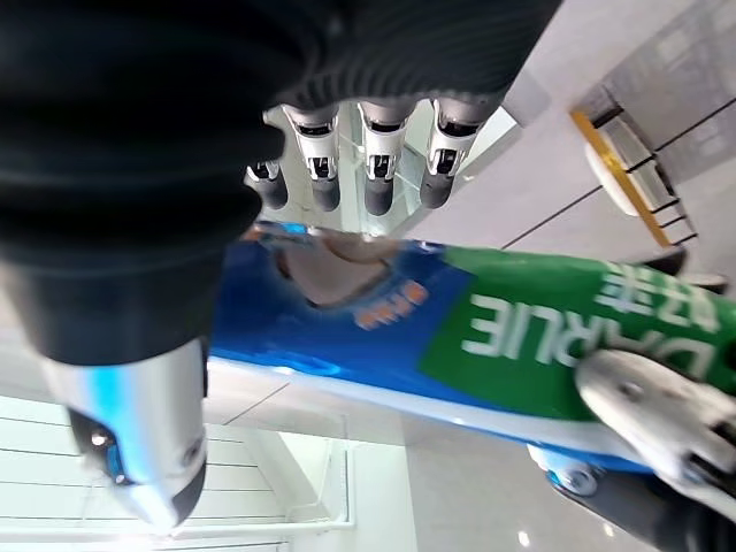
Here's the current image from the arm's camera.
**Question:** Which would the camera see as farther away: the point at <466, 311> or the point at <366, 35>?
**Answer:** the point at <466, 311>

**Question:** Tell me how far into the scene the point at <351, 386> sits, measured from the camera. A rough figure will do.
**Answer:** roughly 0.12 metres

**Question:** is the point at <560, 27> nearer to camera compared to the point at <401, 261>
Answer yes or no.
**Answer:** no

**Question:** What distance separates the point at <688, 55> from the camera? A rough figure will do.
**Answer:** roughly 0.48 metres

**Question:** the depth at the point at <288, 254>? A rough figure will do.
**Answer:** roughly 0.13 metres

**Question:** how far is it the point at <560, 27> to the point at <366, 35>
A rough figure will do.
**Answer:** roughly 0.56 metres

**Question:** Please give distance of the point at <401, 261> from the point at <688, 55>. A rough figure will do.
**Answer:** roughly 0.64 metres

